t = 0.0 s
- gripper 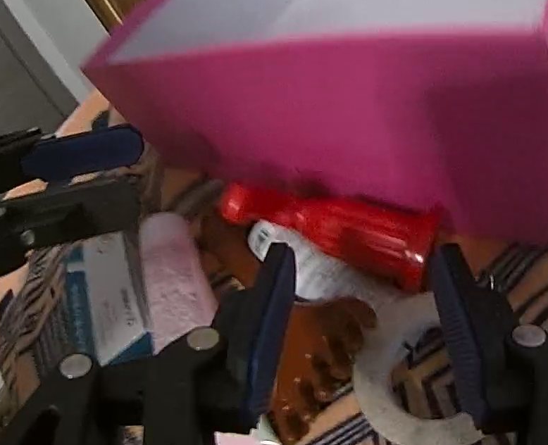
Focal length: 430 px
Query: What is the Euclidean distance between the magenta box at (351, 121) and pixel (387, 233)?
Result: 4.4 cm
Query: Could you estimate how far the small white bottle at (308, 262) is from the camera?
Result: 18.8 cm
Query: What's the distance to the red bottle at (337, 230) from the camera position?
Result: 16.9 cm
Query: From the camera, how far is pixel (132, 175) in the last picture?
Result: 34.4 cm
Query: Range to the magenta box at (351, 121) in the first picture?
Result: 14.4 cm
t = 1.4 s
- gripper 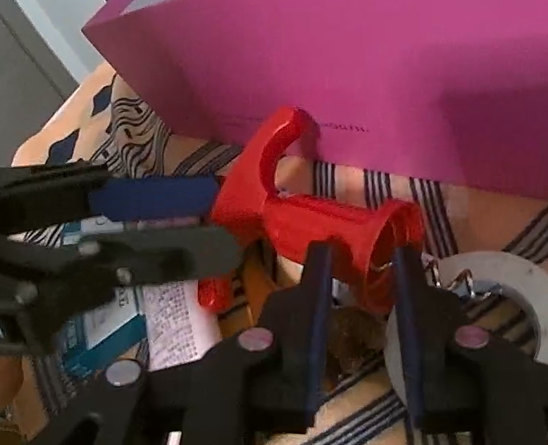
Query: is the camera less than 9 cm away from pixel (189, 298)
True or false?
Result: False
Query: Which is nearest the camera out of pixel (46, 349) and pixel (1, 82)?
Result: Pixel (46, 349)
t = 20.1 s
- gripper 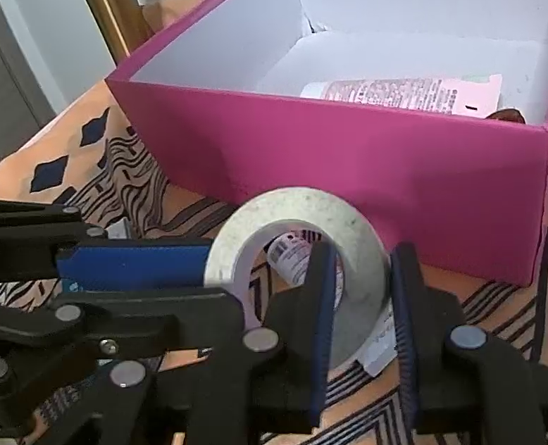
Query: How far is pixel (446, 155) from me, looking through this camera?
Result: 15.2 cm
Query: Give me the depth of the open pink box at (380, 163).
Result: 17.8 cm
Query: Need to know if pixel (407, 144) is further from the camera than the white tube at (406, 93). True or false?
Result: False
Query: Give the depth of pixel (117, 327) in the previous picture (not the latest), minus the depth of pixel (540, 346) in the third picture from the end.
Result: 13.0 cm
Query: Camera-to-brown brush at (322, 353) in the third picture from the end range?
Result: 15.7 cm
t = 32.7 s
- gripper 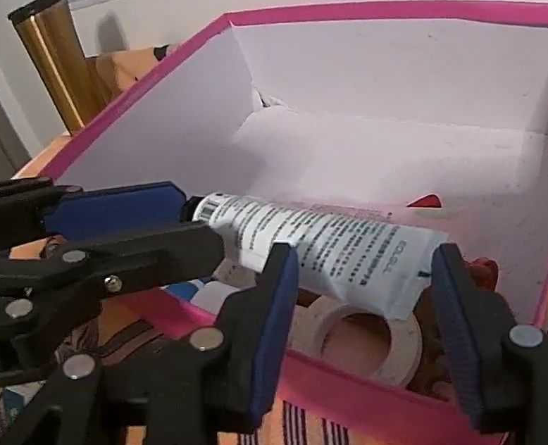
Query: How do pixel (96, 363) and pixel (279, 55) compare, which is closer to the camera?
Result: Pixel (96, 363)
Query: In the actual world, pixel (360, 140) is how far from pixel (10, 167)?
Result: 145.6 cm
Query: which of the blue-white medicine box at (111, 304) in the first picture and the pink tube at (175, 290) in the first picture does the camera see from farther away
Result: The blue-white medicine box
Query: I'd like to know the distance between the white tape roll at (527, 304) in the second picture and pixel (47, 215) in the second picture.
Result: 18.9 cm
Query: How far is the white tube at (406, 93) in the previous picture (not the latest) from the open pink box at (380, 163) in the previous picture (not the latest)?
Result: 10.6 cm
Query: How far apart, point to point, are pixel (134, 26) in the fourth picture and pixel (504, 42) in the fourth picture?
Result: 50.5 cm
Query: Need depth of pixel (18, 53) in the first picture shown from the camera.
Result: 123.7 cm
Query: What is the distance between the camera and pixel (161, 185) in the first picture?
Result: 32.3 cm
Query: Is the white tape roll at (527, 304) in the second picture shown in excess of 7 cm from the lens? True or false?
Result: True
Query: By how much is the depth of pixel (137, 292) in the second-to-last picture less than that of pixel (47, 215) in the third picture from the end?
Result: 6.0 cm
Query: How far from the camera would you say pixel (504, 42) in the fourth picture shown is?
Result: 23.2 cm
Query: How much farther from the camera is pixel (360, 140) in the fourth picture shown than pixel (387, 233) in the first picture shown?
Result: 18.2 cm
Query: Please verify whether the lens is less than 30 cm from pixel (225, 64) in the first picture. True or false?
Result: True
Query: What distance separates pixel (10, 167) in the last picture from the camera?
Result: 135.6 cm
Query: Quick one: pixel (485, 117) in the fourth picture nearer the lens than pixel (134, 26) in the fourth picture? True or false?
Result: True
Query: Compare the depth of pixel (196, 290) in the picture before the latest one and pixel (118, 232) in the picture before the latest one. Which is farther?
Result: Pixel (118, 232) in the picture before the latest one
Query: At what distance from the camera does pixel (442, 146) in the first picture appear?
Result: 12.8 cm
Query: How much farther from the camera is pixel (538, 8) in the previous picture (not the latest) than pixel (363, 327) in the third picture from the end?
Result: 13.4 cm
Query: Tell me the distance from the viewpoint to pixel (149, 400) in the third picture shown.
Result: 7.4 cm
